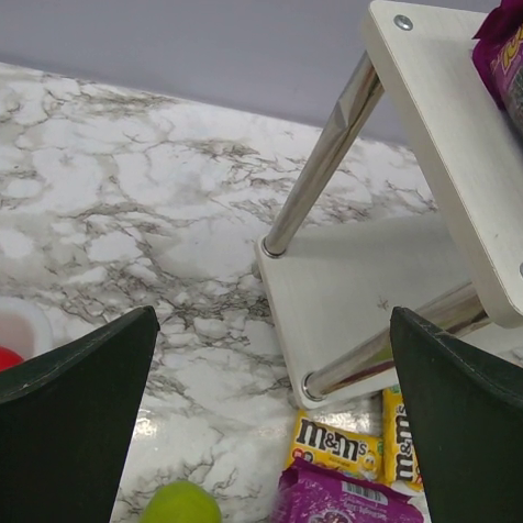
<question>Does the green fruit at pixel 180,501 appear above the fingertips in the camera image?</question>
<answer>No.</answer>
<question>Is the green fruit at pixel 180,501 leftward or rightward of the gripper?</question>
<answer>Left!</answer>
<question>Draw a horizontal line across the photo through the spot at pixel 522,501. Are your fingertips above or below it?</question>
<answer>The fingertips appear above the spot at pixel 522,501 in the photo.</answer>
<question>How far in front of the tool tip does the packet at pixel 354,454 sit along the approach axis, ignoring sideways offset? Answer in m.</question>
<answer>Still 0.058m.</answer>
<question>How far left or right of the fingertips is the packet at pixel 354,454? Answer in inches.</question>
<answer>3.0in to the right to line up with the packet at pixel 354,454.</answer>
